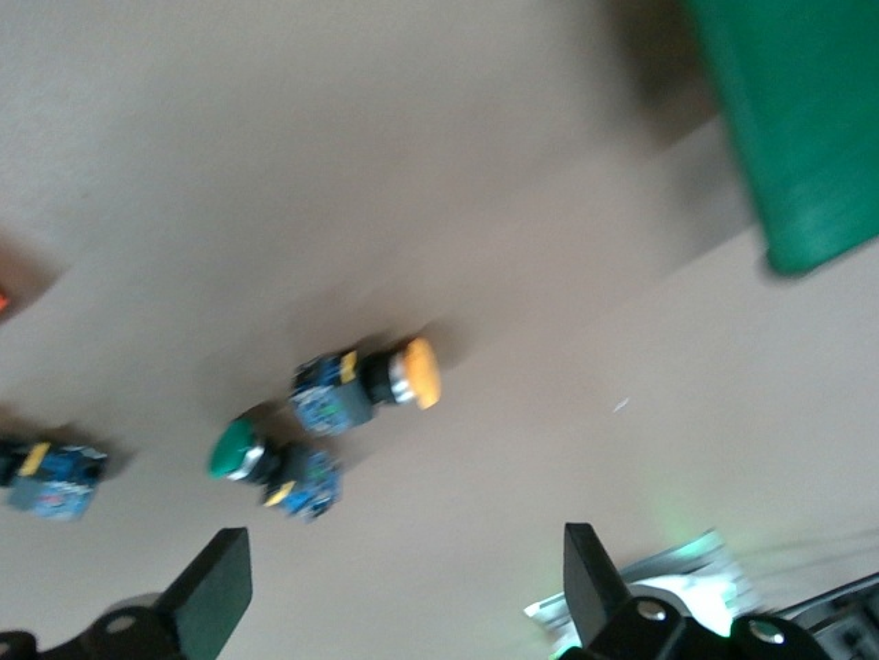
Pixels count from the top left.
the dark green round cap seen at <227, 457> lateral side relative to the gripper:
Left.
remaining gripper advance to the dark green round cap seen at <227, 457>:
14.9 cm.
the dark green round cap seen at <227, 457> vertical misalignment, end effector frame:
Down: 2.3 cm.
